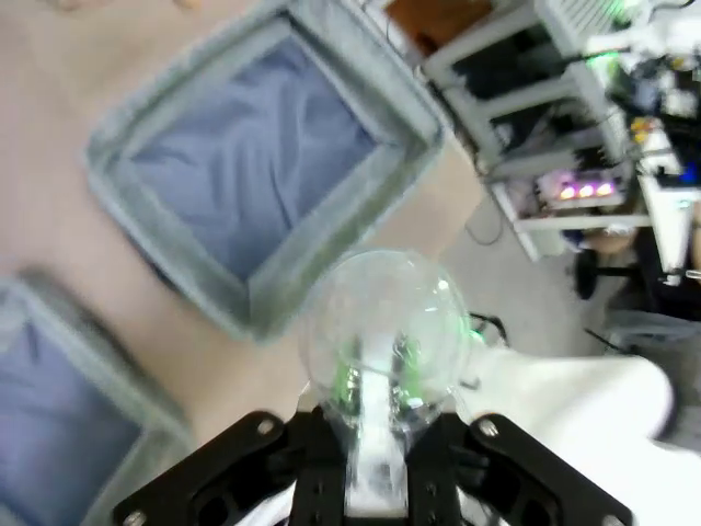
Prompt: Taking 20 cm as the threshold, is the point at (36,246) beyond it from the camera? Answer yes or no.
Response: yes

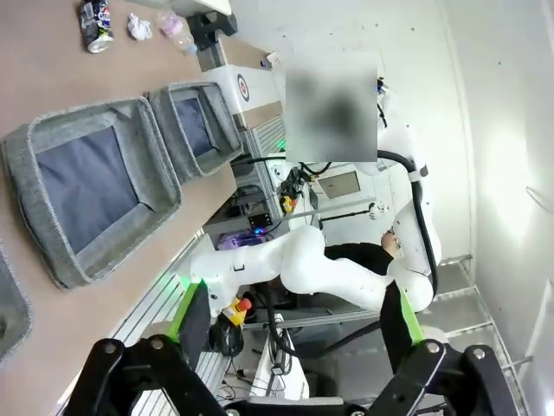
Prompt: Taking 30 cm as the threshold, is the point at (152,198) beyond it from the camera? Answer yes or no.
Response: yes

